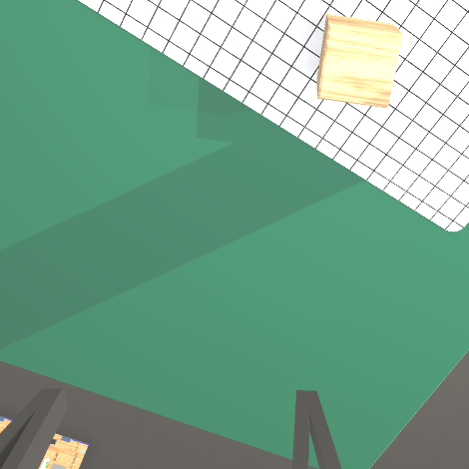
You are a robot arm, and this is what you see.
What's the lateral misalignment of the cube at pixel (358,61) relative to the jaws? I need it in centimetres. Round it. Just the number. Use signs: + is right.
5

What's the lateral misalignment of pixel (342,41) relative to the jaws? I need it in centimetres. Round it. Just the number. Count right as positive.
4

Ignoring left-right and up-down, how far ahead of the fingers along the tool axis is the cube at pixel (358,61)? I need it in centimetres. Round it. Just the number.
23

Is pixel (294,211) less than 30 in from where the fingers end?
yes

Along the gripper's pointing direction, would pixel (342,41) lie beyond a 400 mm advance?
no

